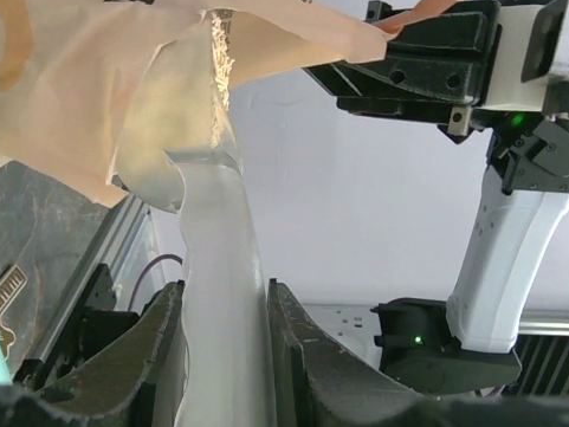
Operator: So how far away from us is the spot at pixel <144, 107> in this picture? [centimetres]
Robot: It's roughly 16.4 centimetres from the lens.
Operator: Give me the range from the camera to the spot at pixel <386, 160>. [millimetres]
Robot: 787 millimetres or so.
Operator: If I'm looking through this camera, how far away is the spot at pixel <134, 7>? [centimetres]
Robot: Looks like 17.6 centimetres.
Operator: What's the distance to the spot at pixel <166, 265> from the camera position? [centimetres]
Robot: The camera is 90.9 centimetres from the spot at pixel <166, 265>.
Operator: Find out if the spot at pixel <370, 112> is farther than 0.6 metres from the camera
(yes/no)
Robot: No.
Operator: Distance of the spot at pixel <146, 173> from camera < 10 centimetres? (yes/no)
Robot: No.
